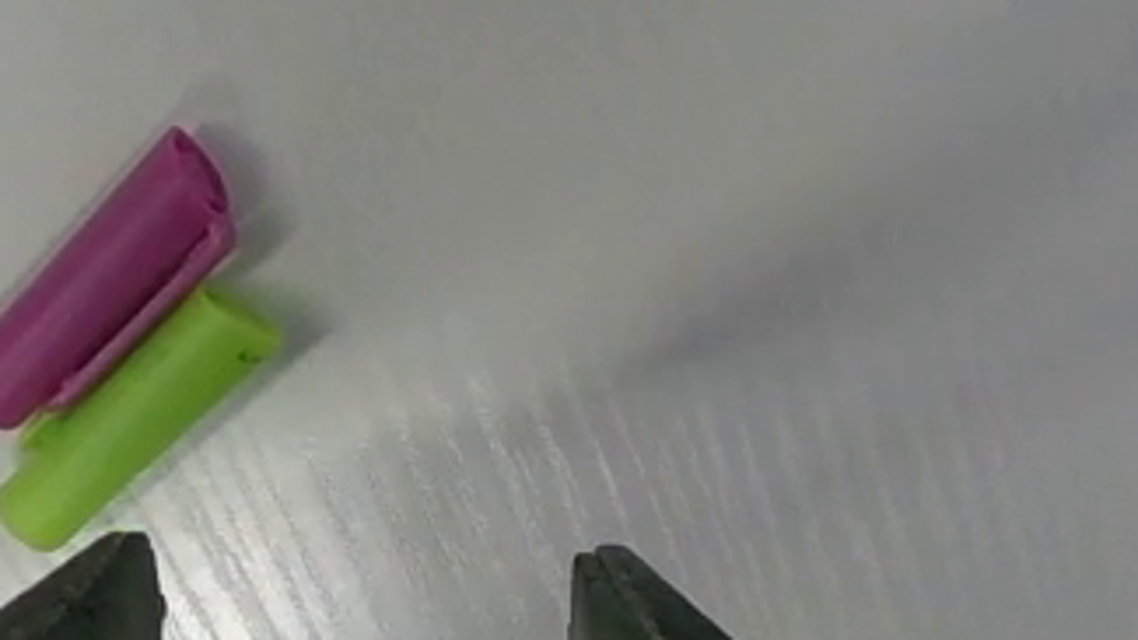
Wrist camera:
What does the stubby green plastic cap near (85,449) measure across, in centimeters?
1.1 cm
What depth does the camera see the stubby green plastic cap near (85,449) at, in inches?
6.6 in
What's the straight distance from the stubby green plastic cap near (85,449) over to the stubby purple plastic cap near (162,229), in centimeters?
2.9 cm
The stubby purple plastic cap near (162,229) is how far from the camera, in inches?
6.3 in
